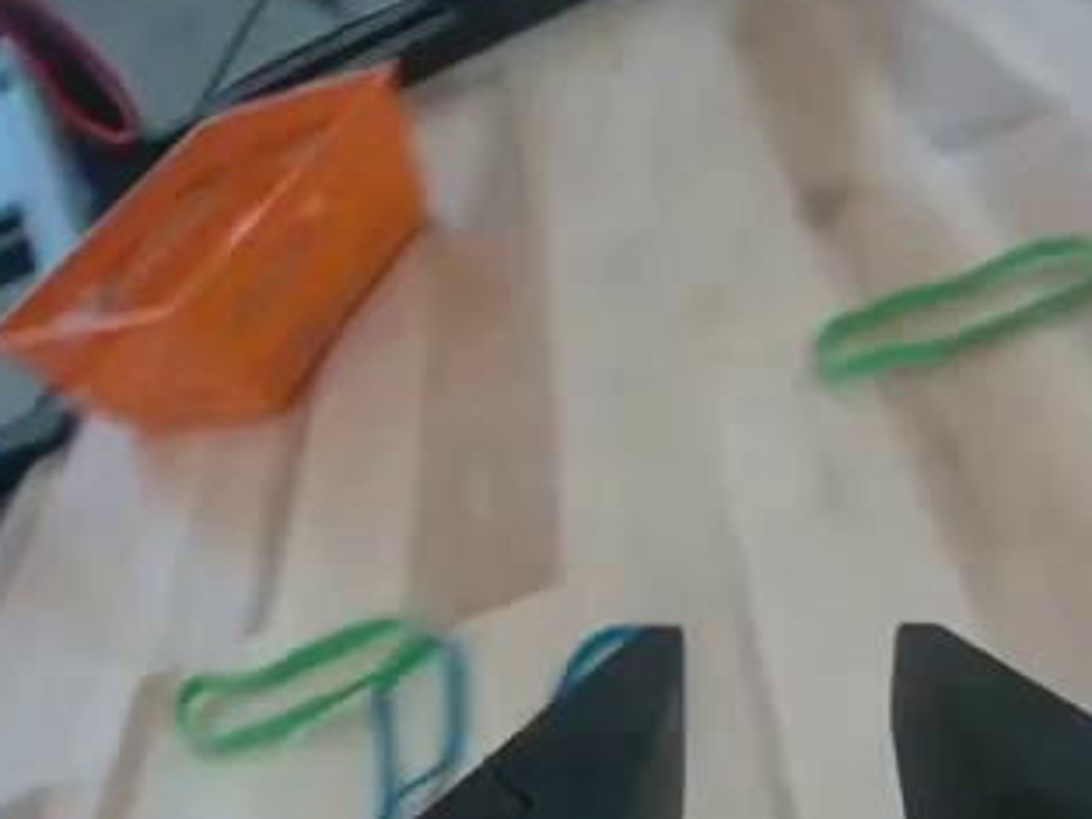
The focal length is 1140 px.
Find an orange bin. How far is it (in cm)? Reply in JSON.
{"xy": [176, 327], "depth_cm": 35.9}
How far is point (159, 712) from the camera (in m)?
0.31
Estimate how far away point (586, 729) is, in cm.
8.1
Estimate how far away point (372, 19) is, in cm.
63.4
